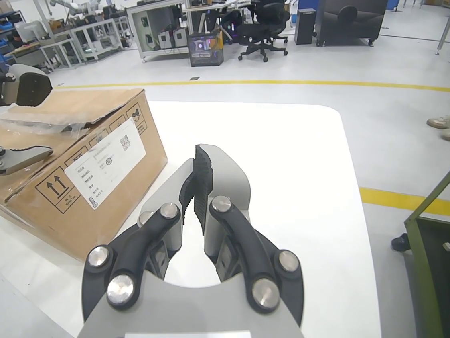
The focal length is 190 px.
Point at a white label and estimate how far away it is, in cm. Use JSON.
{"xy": [100, 169], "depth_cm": 26.7}
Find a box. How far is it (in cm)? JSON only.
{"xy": [55, 198], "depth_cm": 21.5}
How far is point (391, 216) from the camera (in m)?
0.864
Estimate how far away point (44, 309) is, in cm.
24.3
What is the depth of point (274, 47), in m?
2.702
